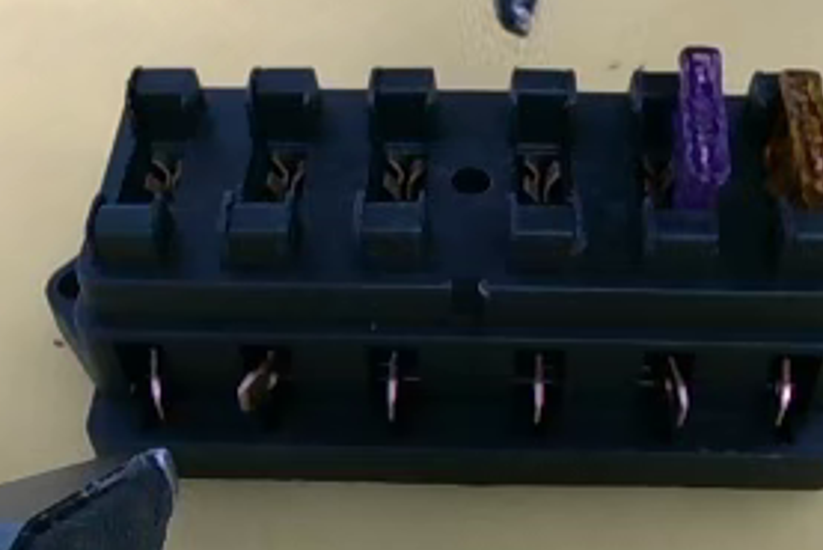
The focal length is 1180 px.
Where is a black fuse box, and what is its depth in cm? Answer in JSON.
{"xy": [393, 280], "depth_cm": 14.0}
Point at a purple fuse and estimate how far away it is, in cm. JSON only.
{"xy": [699, 102], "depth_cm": 14.1}
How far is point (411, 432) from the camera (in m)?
0.150
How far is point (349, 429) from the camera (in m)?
0.151
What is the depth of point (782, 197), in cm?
14.1
